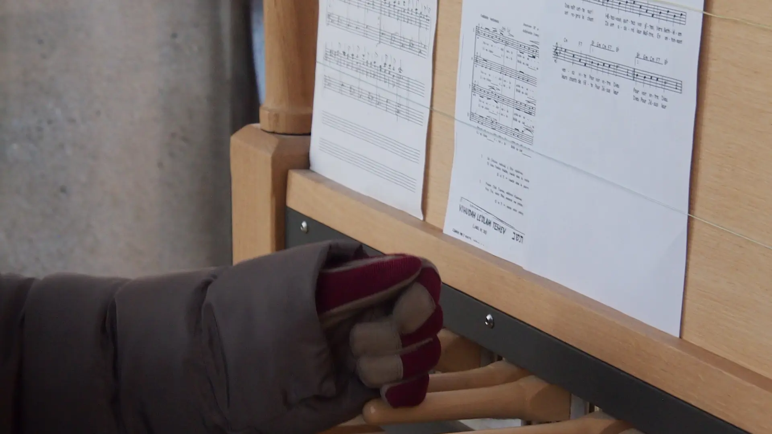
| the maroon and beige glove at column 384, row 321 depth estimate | 0.882 m |
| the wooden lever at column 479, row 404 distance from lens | 0.920 m |
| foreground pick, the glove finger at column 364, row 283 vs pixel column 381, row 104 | the glove finger at column 364, row 283 |
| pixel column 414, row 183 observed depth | 1.058 m |
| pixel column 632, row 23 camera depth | 0.842 m |
